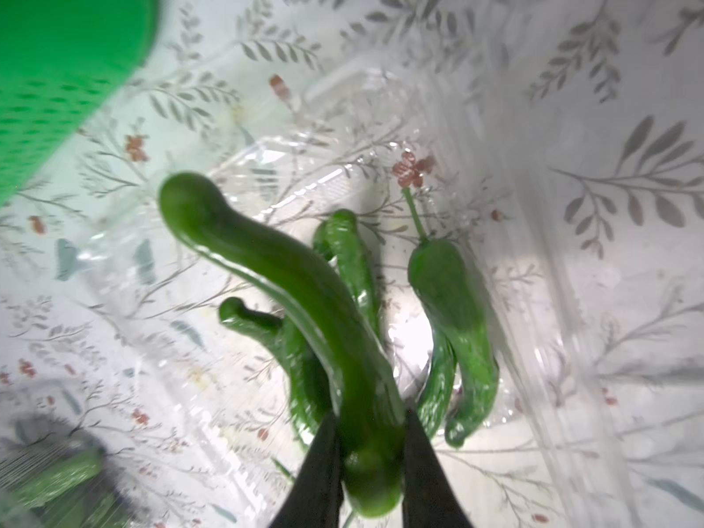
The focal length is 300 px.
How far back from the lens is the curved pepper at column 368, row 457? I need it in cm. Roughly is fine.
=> 8
